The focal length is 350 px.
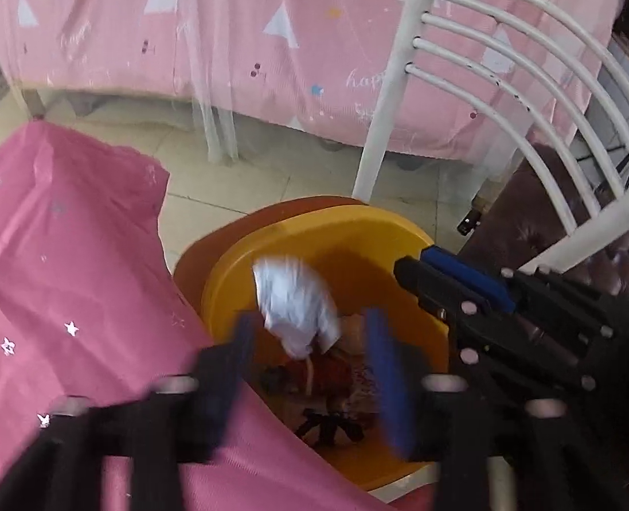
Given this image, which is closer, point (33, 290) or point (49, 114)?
point (33, 290)

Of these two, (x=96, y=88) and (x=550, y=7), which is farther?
(x=96, y=88)

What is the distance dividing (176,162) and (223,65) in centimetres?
42.0

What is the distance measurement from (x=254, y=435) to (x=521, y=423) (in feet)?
0.324

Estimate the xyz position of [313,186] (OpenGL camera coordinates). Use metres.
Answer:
(-0.002, 0.222, -1.117)

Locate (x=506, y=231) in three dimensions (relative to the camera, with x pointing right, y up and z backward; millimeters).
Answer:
(310, 35, -509)

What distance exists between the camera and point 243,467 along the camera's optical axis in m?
0.118

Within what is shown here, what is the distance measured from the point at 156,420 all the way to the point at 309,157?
1162 mm

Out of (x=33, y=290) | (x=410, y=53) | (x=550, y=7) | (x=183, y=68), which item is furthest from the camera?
(x=183, y=68)

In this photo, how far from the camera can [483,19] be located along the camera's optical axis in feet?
2.041

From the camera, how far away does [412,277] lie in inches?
6.50

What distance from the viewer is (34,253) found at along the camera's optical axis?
0.145m

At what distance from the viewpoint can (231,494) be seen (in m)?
0.112

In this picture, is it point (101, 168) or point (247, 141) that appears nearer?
point (101, 168)

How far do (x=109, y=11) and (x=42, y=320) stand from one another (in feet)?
3.432

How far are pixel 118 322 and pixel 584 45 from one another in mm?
914

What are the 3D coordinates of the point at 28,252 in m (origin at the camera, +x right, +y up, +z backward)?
(-0.155, -0.001, -0.145)

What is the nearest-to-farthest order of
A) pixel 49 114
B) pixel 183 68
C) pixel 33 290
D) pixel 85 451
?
pixel 85 451, pixel 33 290, pixel 183 68, pixel 49 114

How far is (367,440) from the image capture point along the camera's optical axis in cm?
37.6

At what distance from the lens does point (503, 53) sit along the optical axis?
0.286 m

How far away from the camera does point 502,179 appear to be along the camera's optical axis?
873 millimetres

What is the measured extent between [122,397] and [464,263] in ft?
0.562

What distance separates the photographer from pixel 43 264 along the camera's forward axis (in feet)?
0.472
